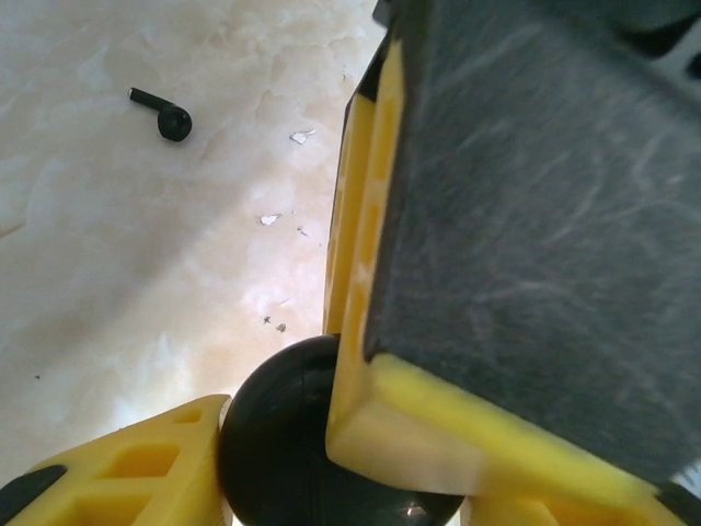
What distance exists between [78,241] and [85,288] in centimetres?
2.1

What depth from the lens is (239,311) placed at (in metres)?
0.21

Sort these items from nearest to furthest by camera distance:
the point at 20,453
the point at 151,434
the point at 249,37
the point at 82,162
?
the point at 151,434 → the point at 20,453 → the point at 82,162 → the point at 249,37

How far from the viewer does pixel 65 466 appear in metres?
0.06

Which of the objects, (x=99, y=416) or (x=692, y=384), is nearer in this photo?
(x=692, y=384)

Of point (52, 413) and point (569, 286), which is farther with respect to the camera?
point (52, 413)

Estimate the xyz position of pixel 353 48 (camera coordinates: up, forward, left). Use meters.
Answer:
(0.134, 0.264, -0.006)

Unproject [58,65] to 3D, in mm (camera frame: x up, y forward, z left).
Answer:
(93, 196, 131)

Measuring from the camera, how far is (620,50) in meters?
0.04

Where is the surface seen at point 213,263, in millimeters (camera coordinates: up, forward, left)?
(1, 207, 62)

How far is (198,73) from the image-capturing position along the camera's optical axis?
0.727 ft

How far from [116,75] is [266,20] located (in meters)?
0.09

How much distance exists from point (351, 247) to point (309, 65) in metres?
0.20

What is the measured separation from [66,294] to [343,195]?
0.15 meters

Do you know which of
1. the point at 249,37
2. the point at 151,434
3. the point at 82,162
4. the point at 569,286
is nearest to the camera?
the point at 569,286

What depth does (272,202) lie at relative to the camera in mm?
224

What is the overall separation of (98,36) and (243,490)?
0.22 meters

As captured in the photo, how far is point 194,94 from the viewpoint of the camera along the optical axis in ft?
0.72

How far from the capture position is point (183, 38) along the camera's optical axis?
0.22m

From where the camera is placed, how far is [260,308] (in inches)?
8.32

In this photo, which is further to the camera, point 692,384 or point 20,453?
point 20,453

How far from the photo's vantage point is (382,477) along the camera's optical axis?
6.7cm

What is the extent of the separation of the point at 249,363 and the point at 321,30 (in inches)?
7.79
